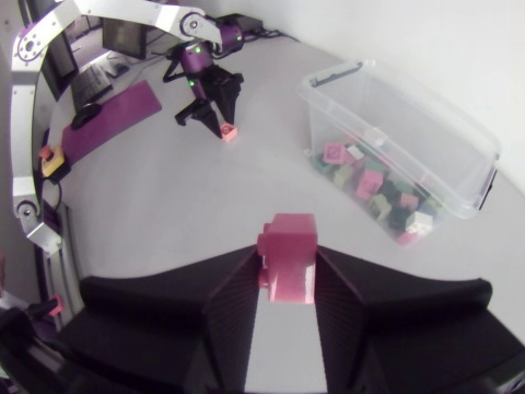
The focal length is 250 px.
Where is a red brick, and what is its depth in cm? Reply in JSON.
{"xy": [290, 263], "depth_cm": 9.4}
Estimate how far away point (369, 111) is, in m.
0.45
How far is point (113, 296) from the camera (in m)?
0.04
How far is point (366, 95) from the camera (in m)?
0.44
